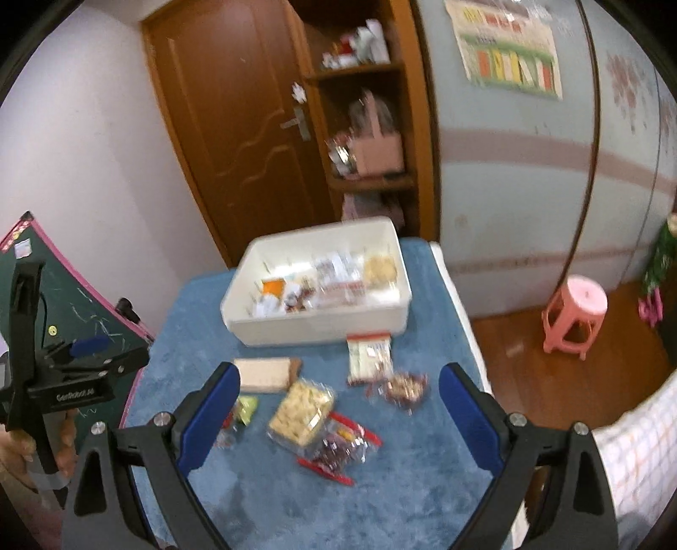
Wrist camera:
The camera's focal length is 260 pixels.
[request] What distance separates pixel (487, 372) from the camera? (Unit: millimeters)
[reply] 966 millimeters or so.
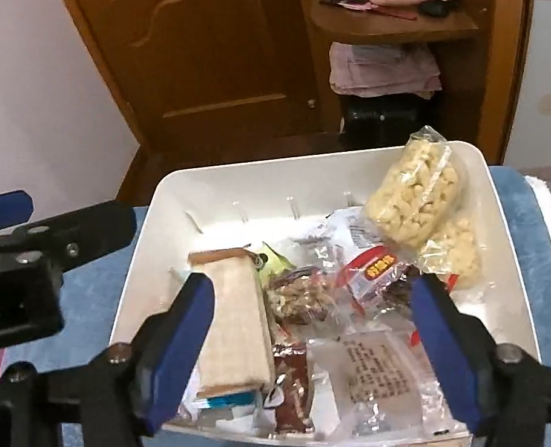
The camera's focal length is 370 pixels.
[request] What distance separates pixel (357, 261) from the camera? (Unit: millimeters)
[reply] 299 millimeters or so.
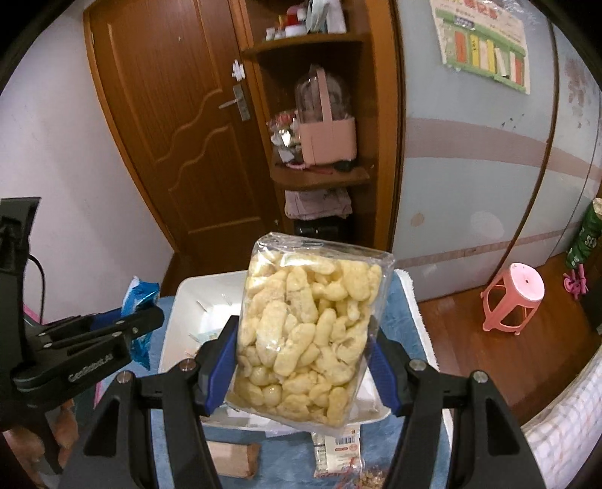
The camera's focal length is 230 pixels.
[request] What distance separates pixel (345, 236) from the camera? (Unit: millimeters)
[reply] 1023 millimeters or so.
